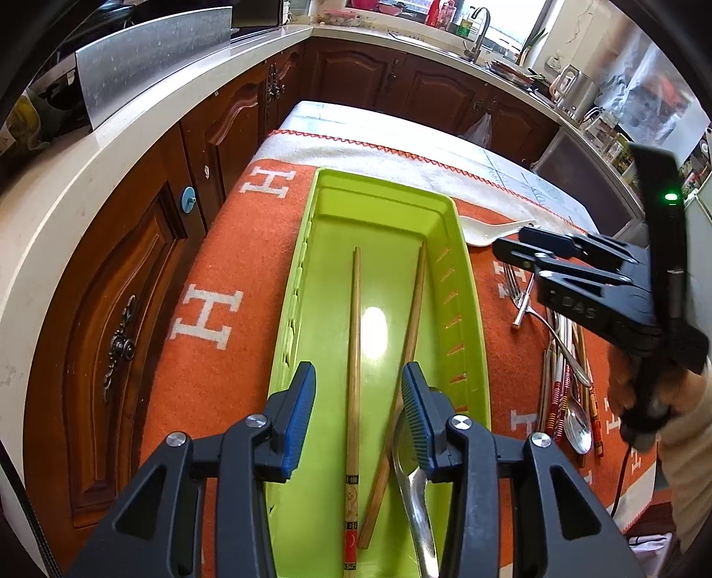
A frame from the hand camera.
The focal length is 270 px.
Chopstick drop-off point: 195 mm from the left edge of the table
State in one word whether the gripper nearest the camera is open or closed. Open
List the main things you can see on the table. Green tray, chopsticks, spoons, fork, orange cloth.
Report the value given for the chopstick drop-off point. The chopstick drop-off point is given as 195 mm.
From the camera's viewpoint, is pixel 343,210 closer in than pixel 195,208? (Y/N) Y
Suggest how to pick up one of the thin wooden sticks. Grip it gently around the middle.
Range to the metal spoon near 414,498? 130 millimeters
